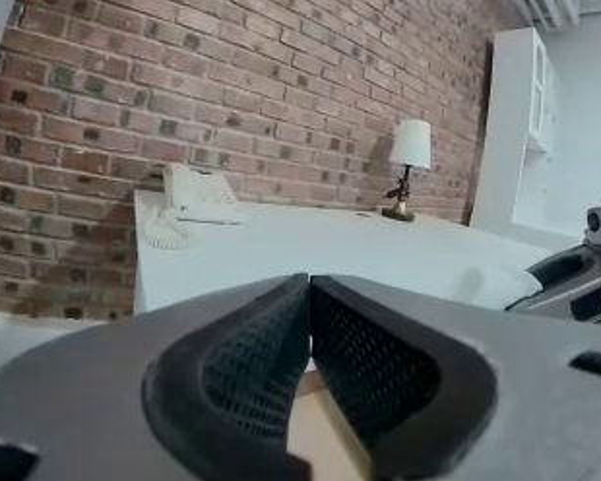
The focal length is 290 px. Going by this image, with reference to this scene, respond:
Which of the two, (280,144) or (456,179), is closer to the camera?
(280,144)

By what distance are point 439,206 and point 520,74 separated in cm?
90.5

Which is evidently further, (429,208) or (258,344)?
(429,208)

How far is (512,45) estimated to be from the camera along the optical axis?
3.965 feet

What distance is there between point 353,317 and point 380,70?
1.120 metres

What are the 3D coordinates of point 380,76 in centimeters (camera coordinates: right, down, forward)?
(31.6, -60.5, 96.3)

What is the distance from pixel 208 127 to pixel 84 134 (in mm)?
309

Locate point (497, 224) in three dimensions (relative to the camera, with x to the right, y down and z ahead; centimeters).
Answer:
(108.7, -2.8, 148.6)

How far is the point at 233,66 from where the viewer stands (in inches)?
26.47

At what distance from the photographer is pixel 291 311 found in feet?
0.337

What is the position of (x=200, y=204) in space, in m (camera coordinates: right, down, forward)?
(-0.198, -0.064, 0.569)

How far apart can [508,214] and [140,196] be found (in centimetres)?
169.8

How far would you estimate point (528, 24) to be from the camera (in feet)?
5.683

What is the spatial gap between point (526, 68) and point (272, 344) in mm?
1919

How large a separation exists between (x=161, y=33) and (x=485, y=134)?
1.870m

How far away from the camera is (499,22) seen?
1.385m

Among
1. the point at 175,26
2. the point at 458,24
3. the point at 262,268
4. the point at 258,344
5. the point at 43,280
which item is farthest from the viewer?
the point at 458,24

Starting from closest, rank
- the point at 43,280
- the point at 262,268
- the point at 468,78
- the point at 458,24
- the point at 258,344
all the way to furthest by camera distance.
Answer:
the point at 258,344
the point at 262,268
the point at 43,280
the point at 458,24
the point at 468,78

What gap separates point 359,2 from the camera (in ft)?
2.593

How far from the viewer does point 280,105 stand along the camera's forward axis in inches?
31.20

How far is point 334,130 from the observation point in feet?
3.067

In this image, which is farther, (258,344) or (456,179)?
(456,179)

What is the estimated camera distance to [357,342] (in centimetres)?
9.0
